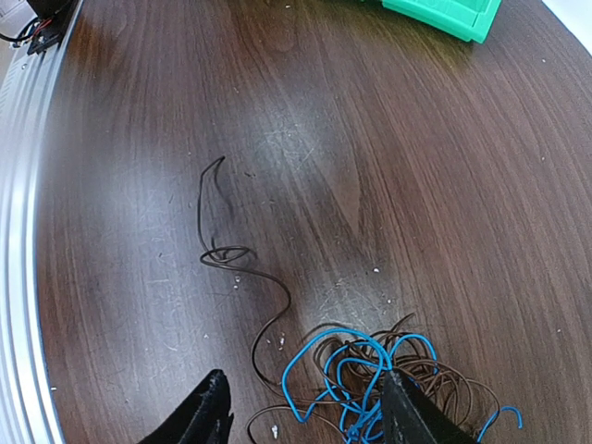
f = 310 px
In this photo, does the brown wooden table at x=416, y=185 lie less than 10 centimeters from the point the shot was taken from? no
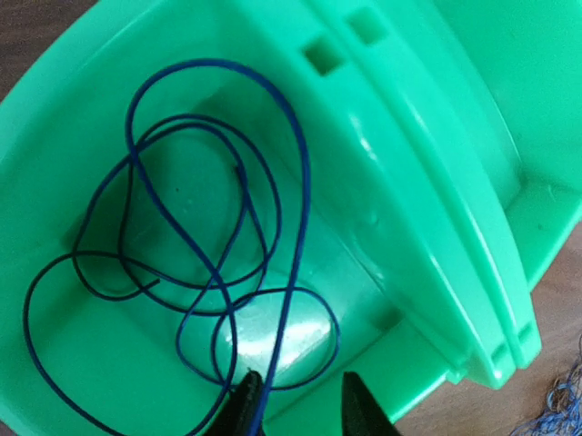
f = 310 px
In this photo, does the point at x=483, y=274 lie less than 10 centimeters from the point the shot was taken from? yes
